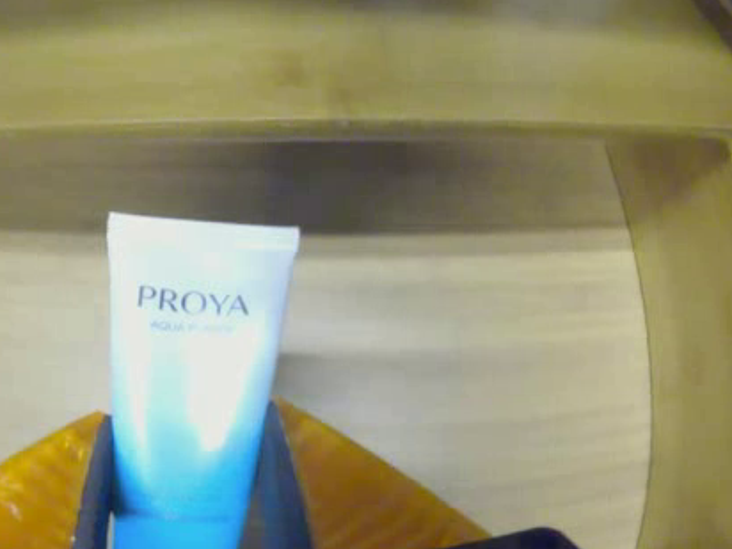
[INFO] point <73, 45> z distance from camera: 18.7 centimeters
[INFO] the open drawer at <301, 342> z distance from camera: 27.8 centimeters
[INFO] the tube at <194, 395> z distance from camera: 12.0 centimeters
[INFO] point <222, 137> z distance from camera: 18.5 centimeters
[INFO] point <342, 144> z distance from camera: 32.4 centimeters
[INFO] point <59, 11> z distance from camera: 19.5 centimeters
